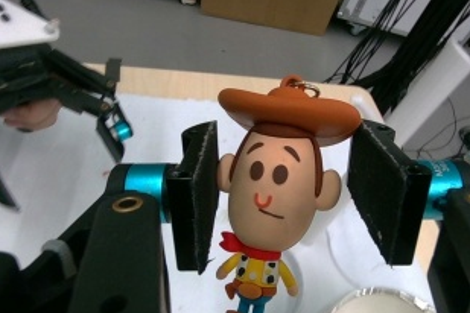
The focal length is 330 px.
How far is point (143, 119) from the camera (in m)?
0.427
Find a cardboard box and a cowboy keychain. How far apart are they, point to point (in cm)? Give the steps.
Cardboard box: pixel (291, 6), depth ~ 182.8 cm
Cowboy keychain: pixel (276, 181), depth ~ 9.5 cm
Offset across the image ~ 90.2 cm
Depth offset = 182.8 - 9.5 = 173.3 cm
Distance = sqrt(offset across the image**2 + depth offset**2) = sqrt(90.2**2 + 173.3**2) = 195.4 cm
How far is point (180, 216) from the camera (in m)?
0.082
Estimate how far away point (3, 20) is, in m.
0.218
